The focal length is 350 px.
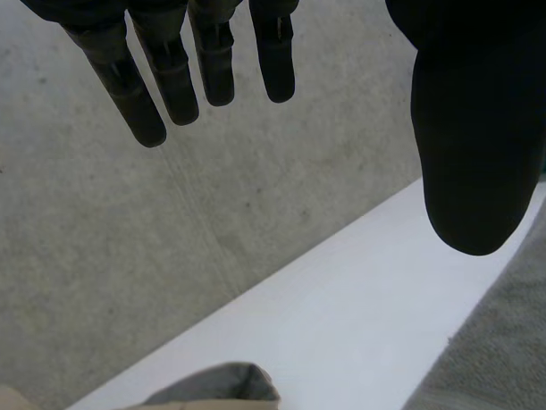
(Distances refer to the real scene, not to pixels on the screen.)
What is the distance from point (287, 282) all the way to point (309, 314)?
0.161 metres

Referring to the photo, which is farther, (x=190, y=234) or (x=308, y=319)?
(x=190, y=234)

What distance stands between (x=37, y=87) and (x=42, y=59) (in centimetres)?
4.8

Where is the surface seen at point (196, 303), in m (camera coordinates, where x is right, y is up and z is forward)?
(-0.144, -0.184, 0.659)

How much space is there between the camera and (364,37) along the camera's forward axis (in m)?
0.897

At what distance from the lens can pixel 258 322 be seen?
53.9 centimetres

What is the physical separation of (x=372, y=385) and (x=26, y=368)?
525 mm

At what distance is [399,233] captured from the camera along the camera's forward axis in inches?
24.62

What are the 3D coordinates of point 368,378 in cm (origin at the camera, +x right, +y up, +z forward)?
(8.8, -16.0, 32.1)

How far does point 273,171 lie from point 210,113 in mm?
173

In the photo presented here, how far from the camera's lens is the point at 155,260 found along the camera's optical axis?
0.632 m

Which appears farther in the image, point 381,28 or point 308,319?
point 381,28

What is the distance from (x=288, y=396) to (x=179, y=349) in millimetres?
290

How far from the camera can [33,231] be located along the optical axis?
553mm

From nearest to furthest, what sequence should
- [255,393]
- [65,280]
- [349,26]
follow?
[255,393], [65,280], [349,26]

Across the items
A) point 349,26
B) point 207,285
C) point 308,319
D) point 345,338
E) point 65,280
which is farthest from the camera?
point 349,26

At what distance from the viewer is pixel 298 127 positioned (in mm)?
787

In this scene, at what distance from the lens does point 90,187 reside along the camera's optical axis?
1.945 ft

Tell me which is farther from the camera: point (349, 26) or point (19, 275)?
point (349, 26)

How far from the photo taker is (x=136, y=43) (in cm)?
63.8

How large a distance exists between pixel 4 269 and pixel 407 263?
600mm

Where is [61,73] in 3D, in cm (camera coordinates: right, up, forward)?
(-35.2, 21.9, 58.5)

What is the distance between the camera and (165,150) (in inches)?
25.72
